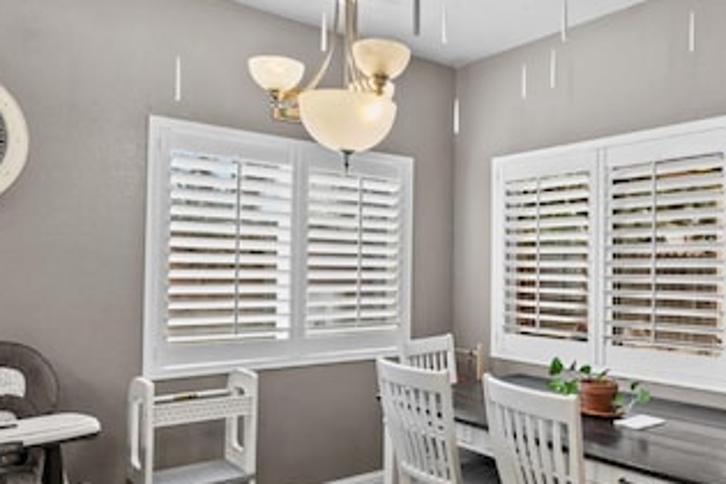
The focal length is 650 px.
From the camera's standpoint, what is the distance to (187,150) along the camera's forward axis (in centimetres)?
320

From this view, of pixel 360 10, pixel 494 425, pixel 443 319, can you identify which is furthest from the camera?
pixel 443 319

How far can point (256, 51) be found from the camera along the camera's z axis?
3429mm

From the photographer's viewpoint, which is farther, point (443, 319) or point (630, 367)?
point (443, 319)

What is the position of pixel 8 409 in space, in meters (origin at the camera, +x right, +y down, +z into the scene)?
(-1.29, 0.62, 2.60)

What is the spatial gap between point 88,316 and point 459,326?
2109mm

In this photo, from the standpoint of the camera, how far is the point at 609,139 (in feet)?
10.3

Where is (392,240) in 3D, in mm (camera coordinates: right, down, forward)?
(196, -4, 3870)

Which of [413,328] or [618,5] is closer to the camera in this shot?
[618,5]

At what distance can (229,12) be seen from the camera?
11.0ft

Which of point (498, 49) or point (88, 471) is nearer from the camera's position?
point (88, 471)

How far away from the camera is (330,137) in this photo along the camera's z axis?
7.24 ft

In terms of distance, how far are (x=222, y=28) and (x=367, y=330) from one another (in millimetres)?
1741

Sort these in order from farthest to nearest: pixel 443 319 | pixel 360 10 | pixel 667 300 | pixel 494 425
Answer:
1. pixel 443 319
2. pixel 360 10
3. pixel 667 300
4. pixel 494 425

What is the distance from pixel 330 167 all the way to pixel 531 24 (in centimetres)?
131

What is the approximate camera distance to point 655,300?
2.92 metres

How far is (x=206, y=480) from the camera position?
110 inches

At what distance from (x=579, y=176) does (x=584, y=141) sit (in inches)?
7.0

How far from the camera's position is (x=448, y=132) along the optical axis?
416cm

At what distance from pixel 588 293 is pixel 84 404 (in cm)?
239

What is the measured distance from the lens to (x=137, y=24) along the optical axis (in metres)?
3.11

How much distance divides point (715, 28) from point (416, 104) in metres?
1.77

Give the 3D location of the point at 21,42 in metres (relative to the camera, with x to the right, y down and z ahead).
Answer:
(-1.34, -0.79, 2.86)
